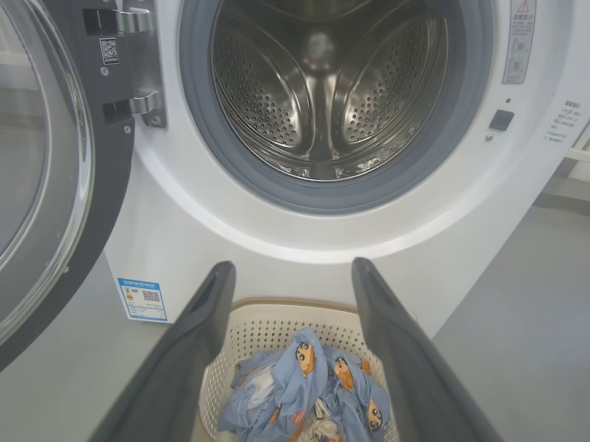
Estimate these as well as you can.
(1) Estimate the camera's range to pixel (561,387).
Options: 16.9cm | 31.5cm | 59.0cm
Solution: 59.0cm
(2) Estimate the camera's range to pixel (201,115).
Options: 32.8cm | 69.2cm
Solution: 32.8cm
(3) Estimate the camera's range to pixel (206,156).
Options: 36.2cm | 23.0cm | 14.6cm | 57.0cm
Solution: 36.2cm
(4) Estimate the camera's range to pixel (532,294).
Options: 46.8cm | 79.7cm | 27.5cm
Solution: 79.7cm
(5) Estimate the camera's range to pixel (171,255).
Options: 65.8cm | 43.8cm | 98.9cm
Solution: 43.8cm
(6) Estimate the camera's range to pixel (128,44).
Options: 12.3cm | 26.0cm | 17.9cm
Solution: 26.0cm
